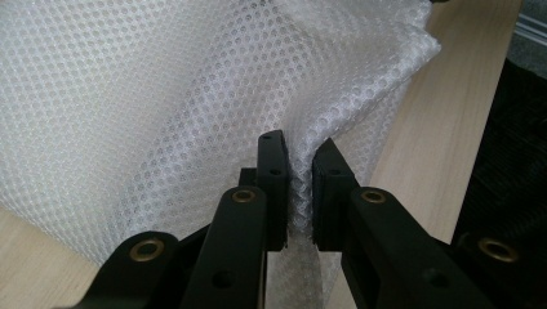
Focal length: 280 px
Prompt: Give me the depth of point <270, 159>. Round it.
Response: 9 cm

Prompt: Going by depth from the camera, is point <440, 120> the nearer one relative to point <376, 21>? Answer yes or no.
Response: no

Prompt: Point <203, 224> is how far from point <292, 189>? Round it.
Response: 5 cm

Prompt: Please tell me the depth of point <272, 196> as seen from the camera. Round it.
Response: 8 cm

